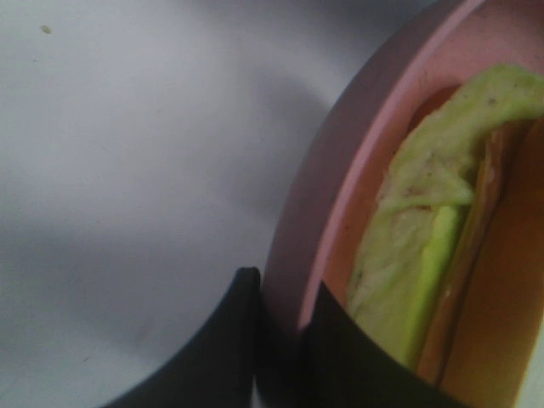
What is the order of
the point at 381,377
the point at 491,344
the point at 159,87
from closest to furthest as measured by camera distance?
1. the point at 381,377
2. the point at 491,344
3. the point at 159,87

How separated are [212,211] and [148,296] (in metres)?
0.07

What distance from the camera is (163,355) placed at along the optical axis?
29.4 centimetres

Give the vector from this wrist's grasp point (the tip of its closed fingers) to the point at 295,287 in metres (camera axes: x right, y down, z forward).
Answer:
(0.005, -0.010, -0.033)

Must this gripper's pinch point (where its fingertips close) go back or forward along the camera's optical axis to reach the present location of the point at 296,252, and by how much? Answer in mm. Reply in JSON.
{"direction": "back", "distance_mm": 30}

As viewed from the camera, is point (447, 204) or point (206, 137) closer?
point (447, 204)

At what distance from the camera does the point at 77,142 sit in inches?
8.76

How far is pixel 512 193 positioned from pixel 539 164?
0.01 m

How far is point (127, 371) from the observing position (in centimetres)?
28.1

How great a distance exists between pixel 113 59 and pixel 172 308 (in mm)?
163

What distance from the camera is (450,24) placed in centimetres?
9.3

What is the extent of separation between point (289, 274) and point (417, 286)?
5.5cm

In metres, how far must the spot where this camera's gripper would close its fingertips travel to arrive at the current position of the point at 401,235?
0.04

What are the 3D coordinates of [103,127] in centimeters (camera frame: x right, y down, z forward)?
(-9.0, -3.2, 22.8)

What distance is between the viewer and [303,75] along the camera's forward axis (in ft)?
0.96

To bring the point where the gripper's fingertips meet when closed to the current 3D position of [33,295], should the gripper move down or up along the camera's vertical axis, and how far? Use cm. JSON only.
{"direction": "down", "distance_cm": 2.7}

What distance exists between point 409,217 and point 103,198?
0.17 m

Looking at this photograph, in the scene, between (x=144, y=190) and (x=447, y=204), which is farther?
(x=144, y=190)

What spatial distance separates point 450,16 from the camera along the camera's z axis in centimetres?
9.3

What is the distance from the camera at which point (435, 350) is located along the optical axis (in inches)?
4.92

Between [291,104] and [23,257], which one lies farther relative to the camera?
[291,104]

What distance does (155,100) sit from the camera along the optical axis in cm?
24.0

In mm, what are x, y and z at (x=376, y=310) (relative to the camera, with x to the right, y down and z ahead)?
(31, 37, 128)

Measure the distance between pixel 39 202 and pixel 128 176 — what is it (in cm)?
4.6

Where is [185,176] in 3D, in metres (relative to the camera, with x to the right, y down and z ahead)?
(-0.053, -0.007, 0.263)

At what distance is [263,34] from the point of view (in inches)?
10.52

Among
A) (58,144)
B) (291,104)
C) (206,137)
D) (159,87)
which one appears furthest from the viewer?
(291,104)
